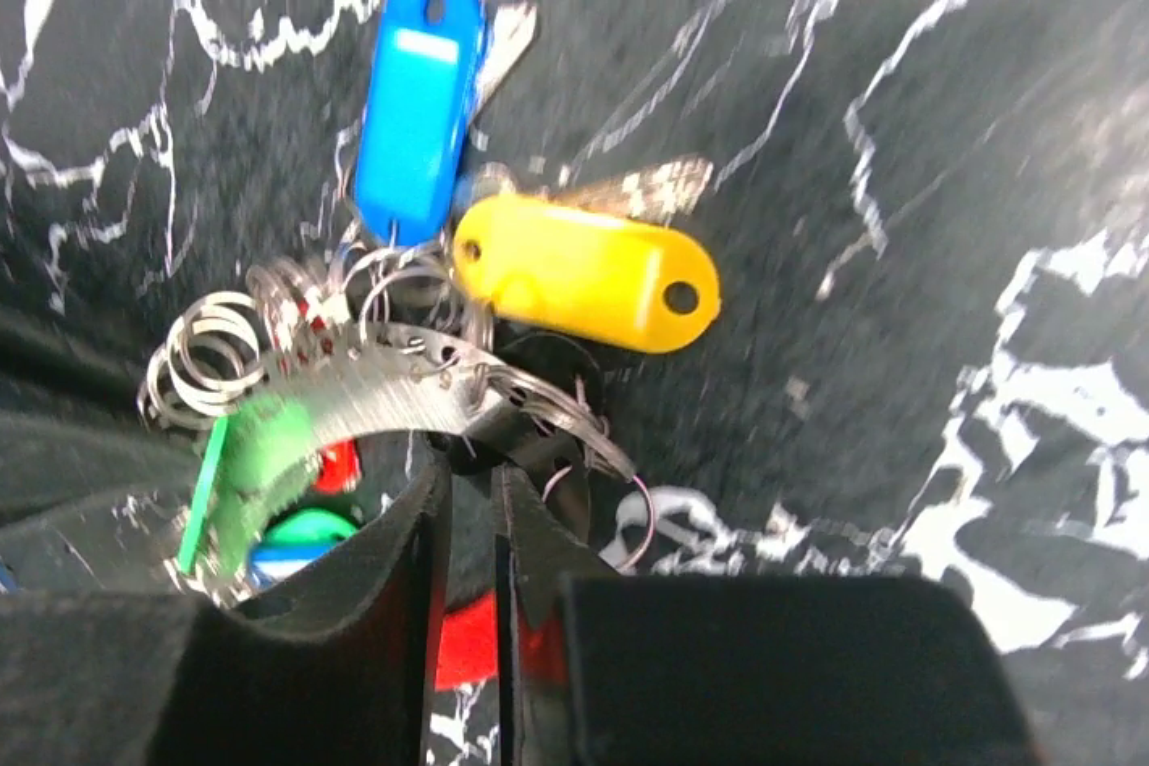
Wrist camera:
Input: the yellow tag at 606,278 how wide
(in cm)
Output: 2.1cm, roughly.
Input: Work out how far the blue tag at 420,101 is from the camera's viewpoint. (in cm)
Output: Roughly 12.4cm.
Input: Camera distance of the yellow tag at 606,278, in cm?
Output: I'd estimate 11.9cm.
